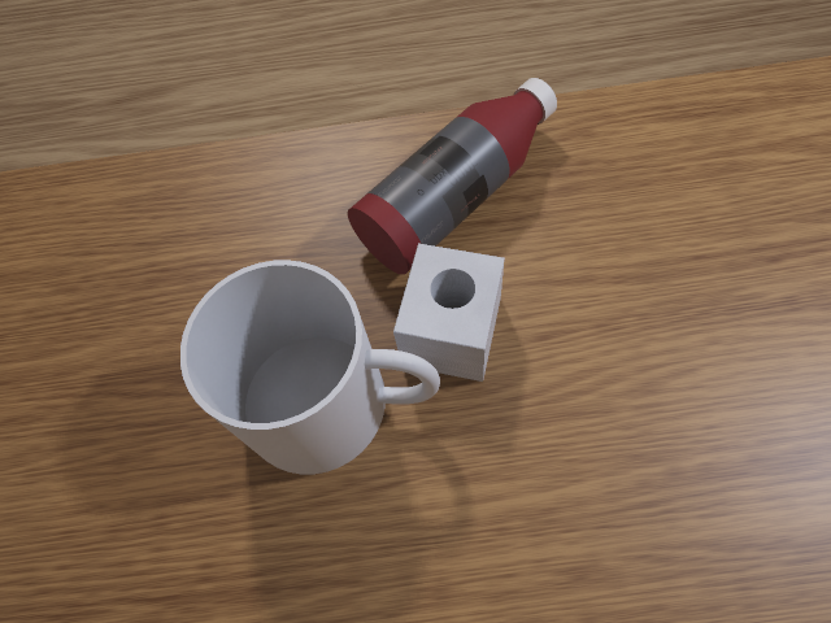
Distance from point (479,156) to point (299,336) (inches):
7 inches
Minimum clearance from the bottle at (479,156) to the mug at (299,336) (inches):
2 inches
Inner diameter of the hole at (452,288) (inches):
1 inch
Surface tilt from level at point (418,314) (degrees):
0°
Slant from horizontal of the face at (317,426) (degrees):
90°
